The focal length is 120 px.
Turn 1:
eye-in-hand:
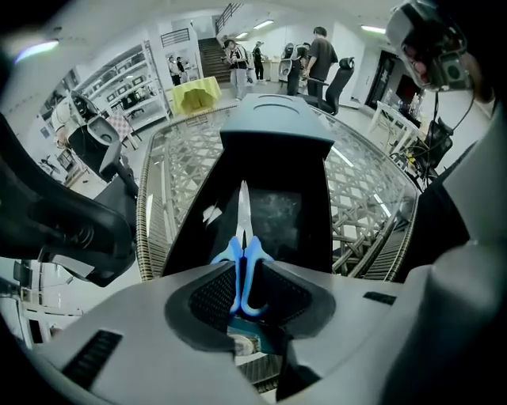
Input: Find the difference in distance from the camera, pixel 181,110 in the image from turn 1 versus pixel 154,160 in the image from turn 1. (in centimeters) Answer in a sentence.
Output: The extra depth of pixel 181,110 in the image from turn 1 over pixel 154,160 in the image from turn 1 is 104.7 centimetres.
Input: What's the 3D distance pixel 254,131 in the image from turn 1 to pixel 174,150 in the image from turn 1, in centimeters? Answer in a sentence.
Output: The segment joining pixel 254,131 in the image from turn 1 and pixel 174,150 in the image from turn 1 has a length of 23.4 centimetres.
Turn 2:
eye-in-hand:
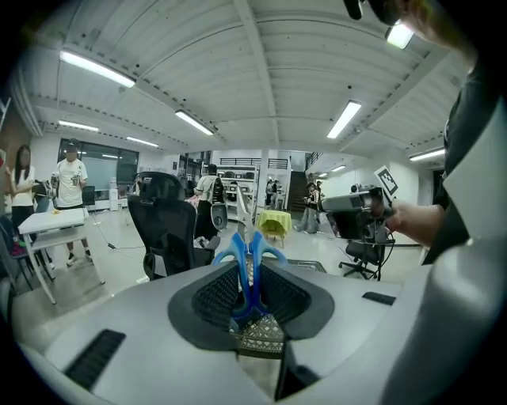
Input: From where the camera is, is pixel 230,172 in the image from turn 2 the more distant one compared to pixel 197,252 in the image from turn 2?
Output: yep
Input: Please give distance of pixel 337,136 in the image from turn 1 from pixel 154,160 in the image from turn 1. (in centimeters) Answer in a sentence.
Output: The segment joining pixel 337,136 in the image from turn 1 and pixel 154,160 in the image from turn 1 has a length of 49.3 centimetres.
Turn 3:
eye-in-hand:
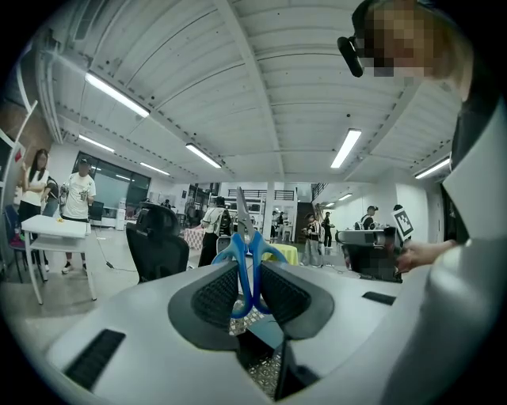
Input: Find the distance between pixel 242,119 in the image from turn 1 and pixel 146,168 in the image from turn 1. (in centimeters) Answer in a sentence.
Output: The distance from pixel 242,119 in the image from turn 1 to pixel 146,168 in the image from turn 1 is 22.0 centimetres.
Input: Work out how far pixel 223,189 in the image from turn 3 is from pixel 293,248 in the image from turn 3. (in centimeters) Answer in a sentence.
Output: Between pixel 223,189 in the image from turn 3 and pixel 293,248 in the image from turn 3, the distance is 369.7 centimetres.
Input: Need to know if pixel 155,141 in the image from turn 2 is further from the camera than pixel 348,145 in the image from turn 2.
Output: yep
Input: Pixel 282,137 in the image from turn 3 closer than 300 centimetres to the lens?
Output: yep
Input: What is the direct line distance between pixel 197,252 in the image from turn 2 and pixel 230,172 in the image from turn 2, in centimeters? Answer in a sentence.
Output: Pixel 197,252 in the image from turn 2 and pixel 230,172 in the image from turn 2 are 307.5 centimetres apart.
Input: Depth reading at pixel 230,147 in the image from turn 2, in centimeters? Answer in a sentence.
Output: From the lens, pixel 230,147 in the image from turn 2 is about 396.1 centimetres away.
